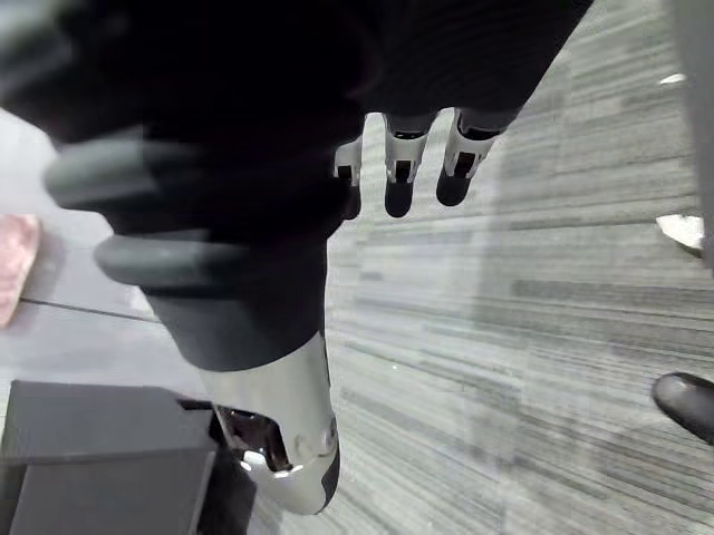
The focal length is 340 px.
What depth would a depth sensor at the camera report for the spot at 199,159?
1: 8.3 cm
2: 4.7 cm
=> 2
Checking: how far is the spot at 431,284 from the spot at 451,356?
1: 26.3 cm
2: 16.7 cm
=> 2
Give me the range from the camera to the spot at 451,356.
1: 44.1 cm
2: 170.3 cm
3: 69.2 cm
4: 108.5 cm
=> 3
